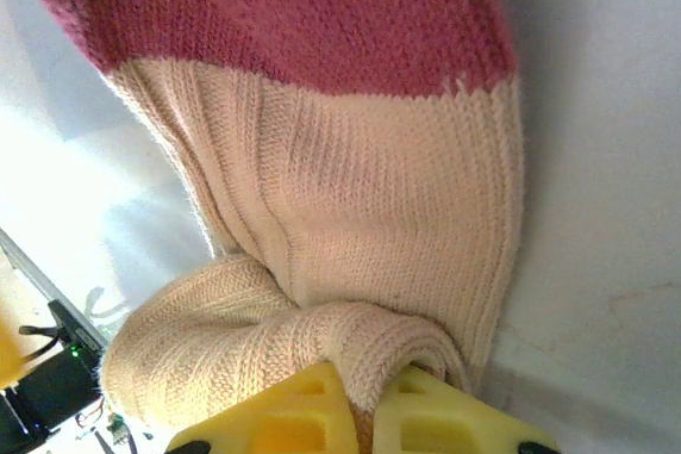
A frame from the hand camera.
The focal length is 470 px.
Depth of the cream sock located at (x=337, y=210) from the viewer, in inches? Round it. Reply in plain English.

I'd say 3 in.

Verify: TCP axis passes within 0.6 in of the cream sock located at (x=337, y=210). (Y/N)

N

